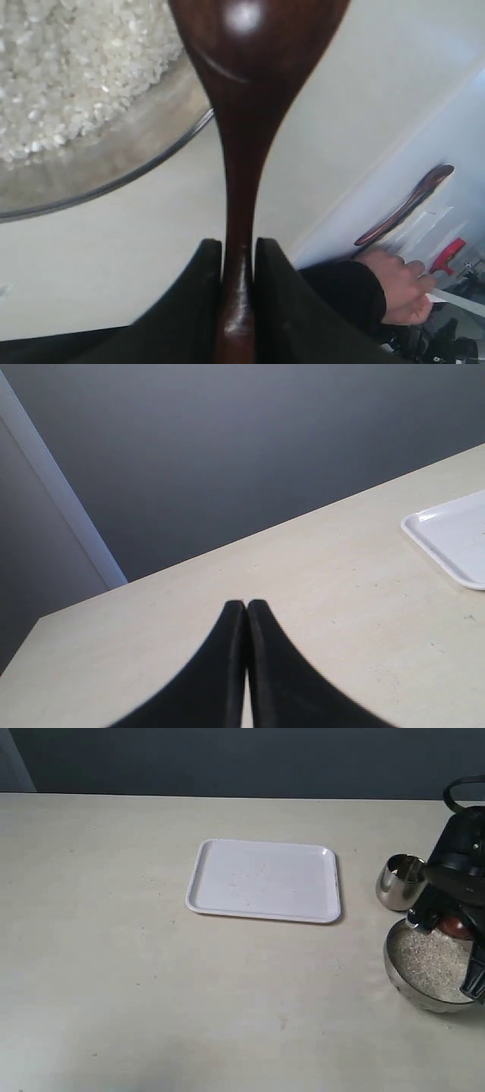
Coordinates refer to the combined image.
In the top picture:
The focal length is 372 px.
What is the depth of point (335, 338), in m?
0.068
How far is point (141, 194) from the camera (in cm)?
23.8
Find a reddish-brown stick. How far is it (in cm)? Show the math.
Pixel: (405, 205)
Endpoints: (364, 246), (449, 164)
Apparent size = √((449 − 364)² + (246 − 164)²) = 118 px
Actual size ≈ 17.1 cm
Depth = focal length × actual size / apparent size = 372 × 17.1 / 118 = 53.9 cm
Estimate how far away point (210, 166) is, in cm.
26.1
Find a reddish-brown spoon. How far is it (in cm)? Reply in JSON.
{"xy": [250, 91], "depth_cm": 7.9}
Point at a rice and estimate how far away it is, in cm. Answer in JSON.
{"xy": [68, 68], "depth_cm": 12.3}
